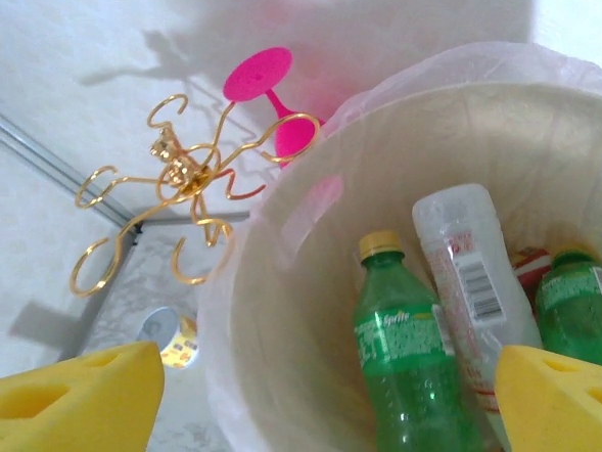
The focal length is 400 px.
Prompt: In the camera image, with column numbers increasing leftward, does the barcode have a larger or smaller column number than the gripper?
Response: smaller

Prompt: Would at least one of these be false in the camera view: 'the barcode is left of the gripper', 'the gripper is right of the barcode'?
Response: yes

